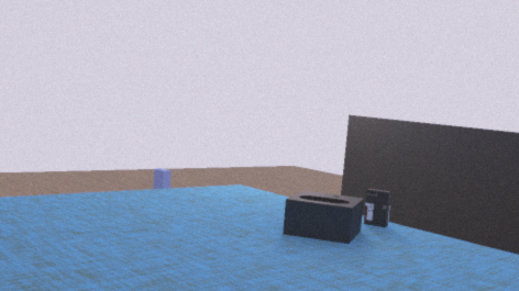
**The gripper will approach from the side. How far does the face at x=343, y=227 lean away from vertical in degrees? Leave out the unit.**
0

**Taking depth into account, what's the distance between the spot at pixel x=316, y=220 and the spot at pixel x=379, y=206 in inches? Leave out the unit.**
6.2

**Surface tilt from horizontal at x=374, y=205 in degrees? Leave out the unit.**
90

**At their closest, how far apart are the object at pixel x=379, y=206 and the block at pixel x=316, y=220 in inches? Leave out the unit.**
2.1

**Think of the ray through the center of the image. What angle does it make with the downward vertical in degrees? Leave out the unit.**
85

